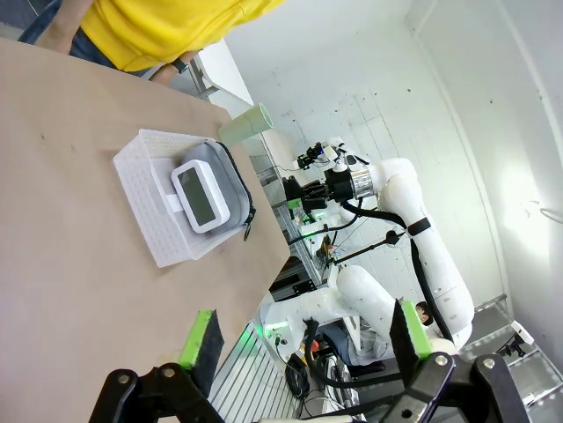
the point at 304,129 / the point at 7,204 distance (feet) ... 11.2
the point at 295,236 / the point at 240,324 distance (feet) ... 5.1
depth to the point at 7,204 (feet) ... 0.8
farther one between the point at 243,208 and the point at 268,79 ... point at 268,79
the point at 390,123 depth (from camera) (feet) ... 10.6
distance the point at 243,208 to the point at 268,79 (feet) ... 10.5
